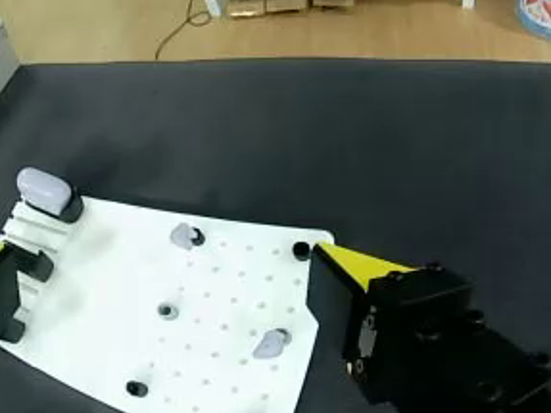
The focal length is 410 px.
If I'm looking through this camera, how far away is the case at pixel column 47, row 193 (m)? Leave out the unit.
0.287
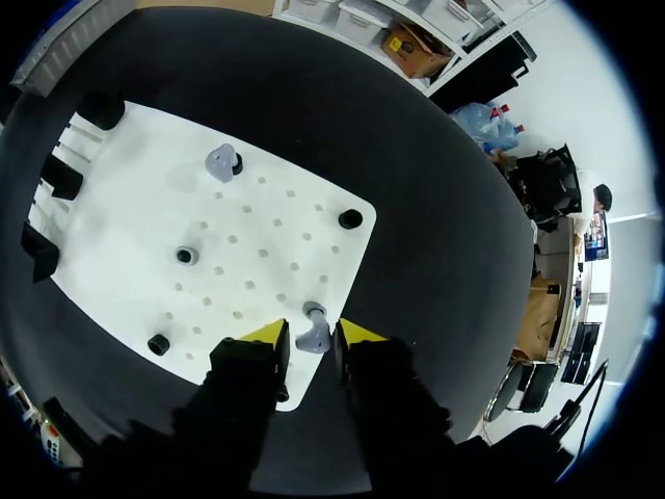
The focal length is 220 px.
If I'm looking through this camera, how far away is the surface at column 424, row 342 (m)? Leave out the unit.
0.164
